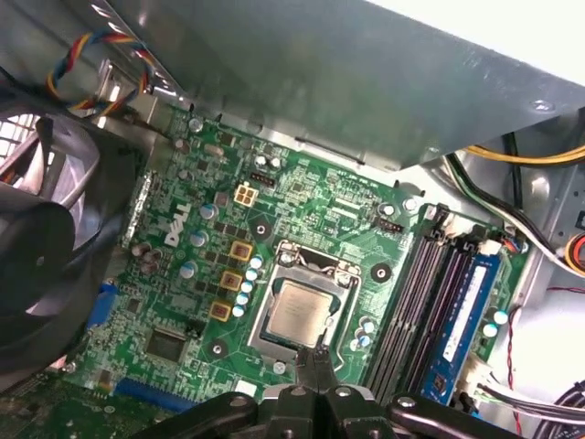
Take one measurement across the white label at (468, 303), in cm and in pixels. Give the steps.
Actual size ~ 5.4 cm
Edges: (447, 359), (482, 266)
Size in pixels = sqrt((482 - 447)**2 + (359 - 266)**2) = 99 px
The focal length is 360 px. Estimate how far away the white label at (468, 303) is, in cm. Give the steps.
Depth = focal length * actual size / size in pixels = 360 * 5.4 / 99 = 19.6 cm
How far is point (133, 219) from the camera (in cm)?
21.0
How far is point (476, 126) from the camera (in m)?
0.11
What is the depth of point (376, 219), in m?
0.21
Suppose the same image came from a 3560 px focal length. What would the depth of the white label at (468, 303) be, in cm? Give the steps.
Depth = focal length * actual size / size in pixels = 3560 * 5.4 / 99 = 194.2 cm
